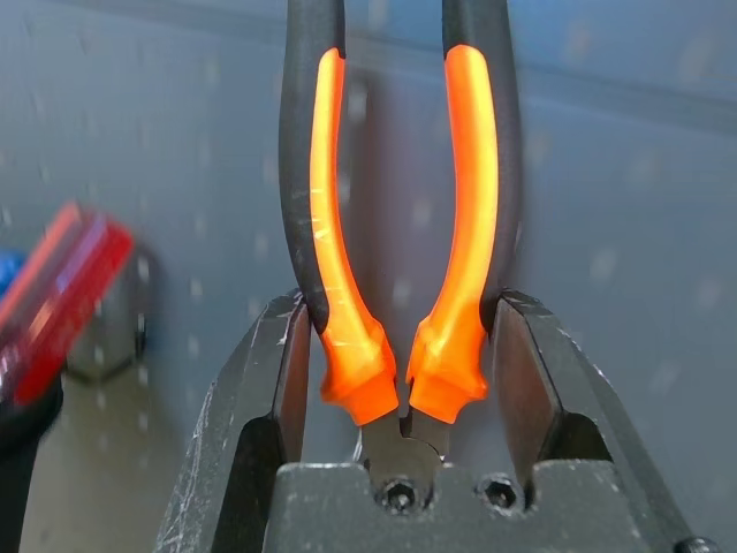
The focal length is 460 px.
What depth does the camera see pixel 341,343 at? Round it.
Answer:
Pixel 341,343 sits about 5 in away.
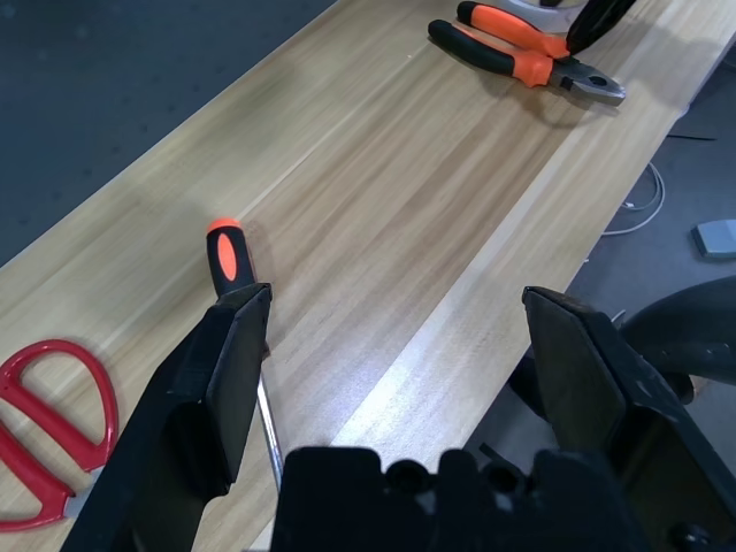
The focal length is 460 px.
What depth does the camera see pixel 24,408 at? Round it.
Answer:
Pixel 24,408 sits about 9 in away.
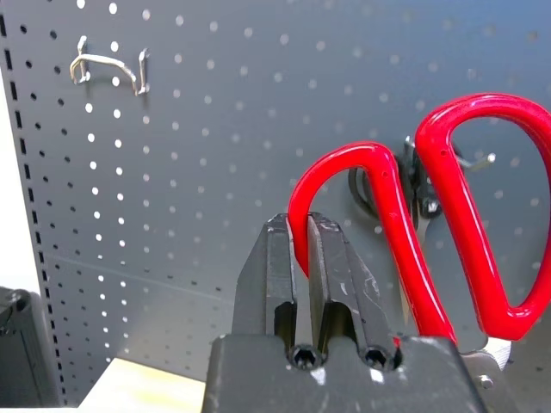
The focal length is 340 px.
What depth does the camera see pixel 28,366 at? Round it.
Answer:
Pixel 28,366 sits about 24 in away.
